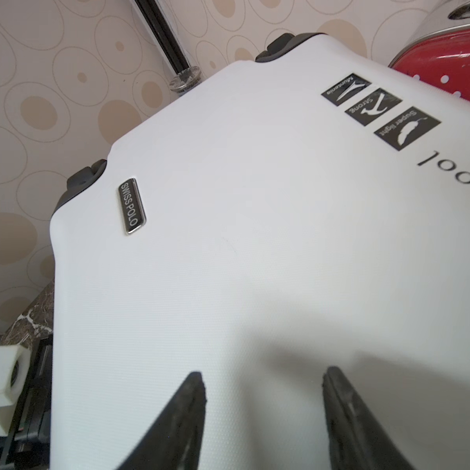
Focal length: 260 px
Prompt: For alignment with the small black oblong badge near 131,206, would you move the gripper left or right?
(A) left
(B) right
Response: (A) left

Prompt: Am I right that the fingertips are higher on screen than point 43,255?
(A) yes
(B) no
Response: (B) no

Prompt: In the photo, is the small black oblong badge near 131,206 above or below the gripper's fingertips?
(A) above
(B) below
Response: (A) above

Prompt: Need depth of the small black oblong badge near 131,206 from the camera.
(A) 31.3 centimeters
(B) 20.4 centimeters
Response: (B) 20.4 centimeters

